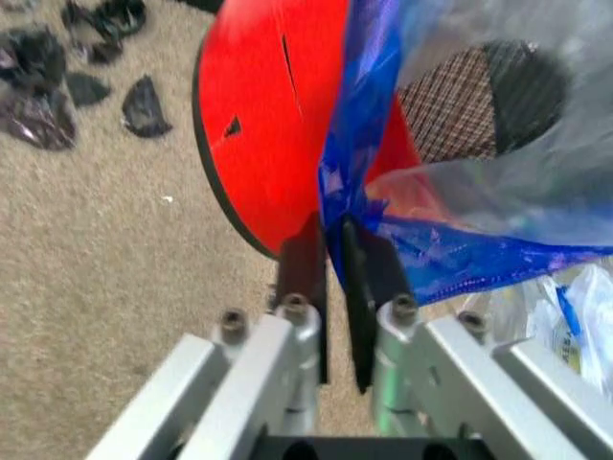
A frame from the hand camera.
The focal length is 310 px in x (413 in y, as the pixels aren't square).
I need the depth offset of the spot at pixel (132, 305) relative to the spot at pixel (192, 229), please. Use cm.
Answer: -6.2
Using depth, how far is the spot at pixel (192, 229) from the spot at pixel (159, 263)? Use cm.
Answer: 5.1
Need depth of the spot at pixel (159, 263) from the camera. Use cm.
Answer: 35.1
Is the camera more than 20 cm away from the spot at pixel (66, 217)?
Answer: Yes
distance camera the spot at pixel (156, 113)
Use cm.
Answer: 39.6
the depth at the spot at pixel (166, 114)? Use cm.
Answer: 40.9
